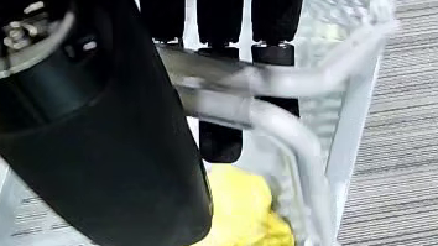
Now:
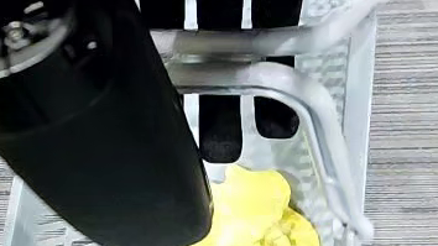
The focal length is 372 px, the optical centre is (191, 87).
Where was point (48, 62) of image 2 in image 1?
on the gripper
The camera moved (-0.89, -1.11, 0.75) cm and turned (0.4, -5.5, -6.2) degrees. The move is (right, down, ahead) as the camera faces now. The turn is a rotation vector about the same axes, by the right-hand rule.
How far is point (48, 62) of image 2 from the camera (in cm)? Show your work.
Same point in image 1: it moves with the camera, so can't triangulate
Depth by eye ≈ 5.7 cm
